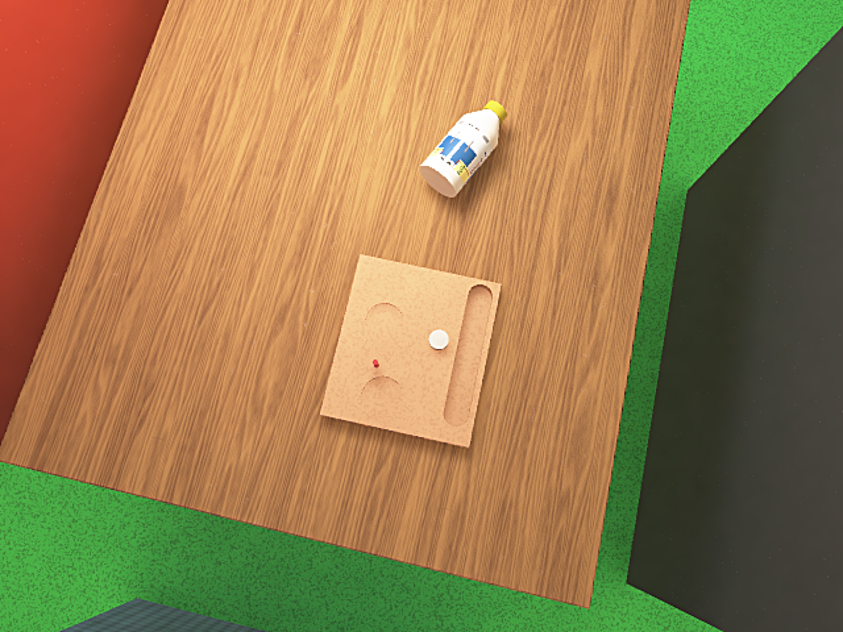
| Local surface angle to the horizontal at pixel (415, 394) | 0° |
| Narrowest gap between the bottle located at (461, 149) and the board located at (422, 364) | 10 centimeters |
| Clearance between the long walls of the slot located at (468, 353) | 3 centimeters |
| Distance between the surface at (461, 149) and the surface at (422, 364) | 27 centimeters |
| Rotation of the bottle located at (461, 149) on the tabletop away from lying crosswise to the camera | 52° |
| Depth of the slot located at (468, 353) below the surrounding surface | 1 centimeter |
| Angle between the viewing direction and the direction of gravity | 14° |
